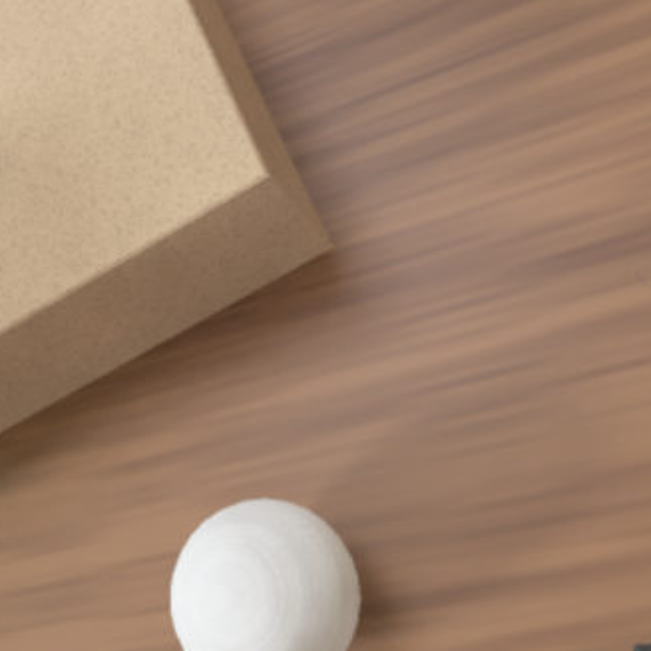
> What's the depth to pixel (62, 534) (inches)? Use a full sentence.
Seen from the camera, pixel (62, 534) lies at a depth of 9.3 in.
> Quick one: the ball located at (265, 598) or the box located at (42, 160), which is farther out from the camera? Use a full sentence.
Looking at the box located at (42, 160) and the ball located at (265, 598), the one further back is the box.
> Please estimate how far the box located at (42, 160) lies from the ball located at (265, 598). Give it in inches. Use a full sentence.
The 3D distance between the box located at (42, 160) and the ball located at (265, 598) comes to 4.9 in.
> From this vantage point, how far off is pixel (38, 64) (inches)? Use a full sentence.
The range from the camera to pixel (38, 64) is 8.8 in.
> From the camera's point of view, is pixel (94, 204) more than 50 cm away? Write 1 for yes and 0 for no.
0
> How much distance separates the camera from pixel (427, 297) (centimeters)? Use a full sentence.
Pixel (427, 297) has a depth from the camera of 22.0 cm.
